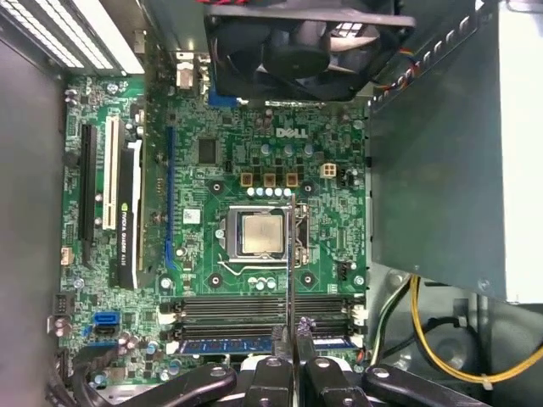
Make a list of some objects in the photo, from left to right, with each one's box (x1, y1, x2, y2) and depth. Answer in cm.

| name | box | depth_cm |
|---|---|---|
| green motherboard | [53, 49, 367, 384] | 27.0 |
| black cooling fan | [205, 0, 415, 101] | 17.0 |

